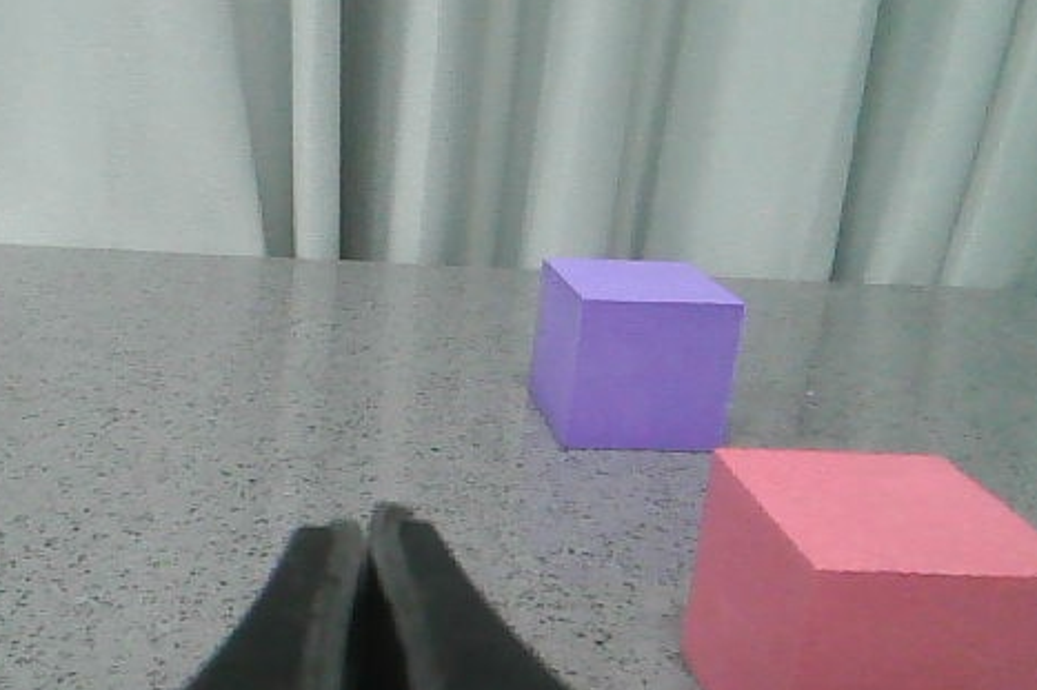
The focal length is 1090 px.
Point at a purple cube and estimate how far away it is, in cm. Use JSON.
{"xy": [638, 336], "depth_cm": 39.9}
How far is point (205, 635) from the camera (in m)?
0.285
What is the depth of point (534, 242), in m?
0.685
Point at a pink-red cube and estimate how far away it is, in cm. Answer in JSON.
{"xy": [880, 613], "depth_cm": 22.2}
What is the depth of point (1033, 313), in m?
0.636
